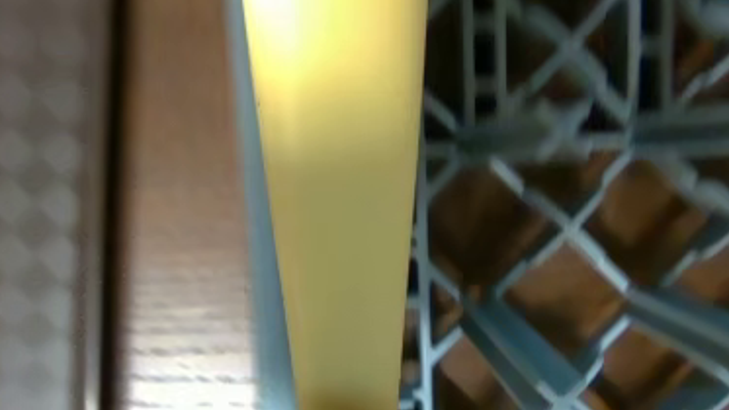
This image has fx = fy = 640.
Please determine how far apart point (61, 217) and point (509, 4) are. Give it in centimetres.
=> Close to 15.9cm.
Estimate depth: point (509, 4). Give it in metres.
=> Its depth is about 0.196m.
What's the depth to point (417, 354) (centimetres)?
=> 20.3cm or so.
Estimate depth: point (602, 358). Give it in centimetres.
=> Roughly 20.5cm from the viewpoint.
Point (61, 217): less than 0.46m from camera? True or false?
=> true
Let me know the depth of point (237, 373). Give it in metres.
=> 0.217m, roughly.
